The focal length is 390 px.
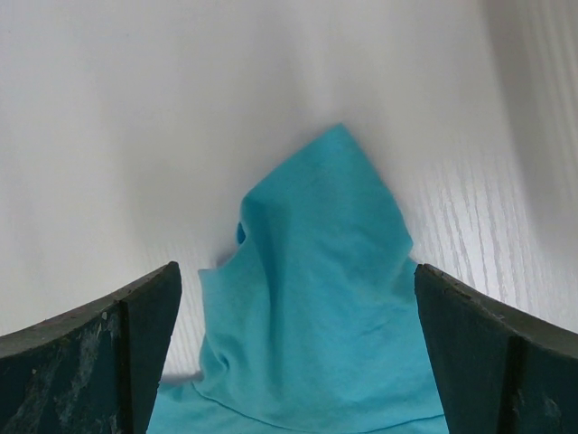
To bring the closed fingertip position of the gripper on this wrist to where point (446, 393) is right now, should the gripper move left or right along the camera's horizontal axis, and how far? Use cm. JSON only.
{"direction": "right", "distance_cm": 4.4}

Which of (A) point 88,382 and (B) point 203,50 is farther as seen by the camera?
(B) point 203,50

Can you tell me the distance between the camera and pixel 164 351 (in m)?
0.134

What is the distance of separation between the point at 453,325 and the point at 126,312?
9.0 cm

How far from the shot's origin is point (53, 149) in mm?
253

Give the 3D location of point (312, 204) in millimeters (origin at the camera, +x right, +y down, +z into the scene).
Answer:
(13, -7, 218)

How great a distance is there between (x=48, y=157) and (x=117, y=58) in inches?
3.08

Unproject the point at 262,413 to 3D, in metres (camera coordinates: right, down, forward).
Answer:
(-0.016, 0.121, 0.240)

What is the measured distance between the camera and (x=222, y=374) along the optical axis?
9.55 inches

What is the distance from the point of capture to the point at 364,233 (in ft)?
0.705

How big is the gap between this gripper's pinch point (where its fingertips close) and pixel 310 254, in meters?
0.073

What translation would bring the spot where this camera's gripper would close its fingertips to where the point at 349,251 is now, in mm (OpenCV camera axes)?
(31, -2, 69)

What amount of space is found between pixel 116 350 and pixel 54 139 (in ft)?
0.665

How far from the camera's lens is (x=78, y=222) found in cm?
25.5

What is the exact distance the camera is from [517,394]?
0.076 m

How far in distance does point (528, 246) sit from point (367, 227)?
86 mm

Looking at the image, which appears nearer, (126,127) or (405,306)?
(405,306)

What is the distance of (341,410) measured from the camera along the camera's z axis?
0.229 meters

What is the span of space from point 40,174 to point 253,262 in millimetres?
153

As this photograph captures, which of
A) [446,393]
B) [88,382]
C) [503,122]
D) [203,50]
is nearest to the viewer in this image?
[88,382]

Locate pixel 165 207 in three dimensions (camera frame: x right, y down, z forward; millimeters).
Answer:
(-75, -6, 242)

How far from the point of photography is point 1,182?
0.263 meters

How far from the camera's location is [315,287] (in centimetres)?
22.4

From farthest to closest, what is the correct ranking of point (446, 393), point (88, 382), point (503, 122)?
point (503, 122) → point (446, 393) → point (88, 382)

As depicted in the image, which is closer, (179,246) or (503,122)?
(503,122)

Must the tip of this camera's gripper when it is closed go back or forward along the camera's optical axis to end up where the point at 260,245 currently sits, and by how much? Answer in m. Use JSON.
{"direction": "forward", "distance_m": 0.076}

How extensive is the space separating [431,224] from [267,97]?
0.381 feet
